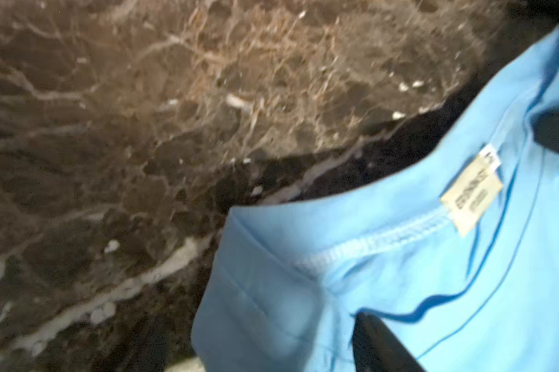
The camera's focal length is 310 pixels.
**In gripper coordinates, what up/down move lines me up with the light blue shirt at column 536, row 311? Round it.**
Move 4 cm down.

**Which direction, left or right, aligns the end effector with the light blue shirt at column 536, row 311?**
I'd say right.

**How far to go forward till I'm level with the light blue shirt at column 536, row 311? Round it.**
Approximately 4 cm.

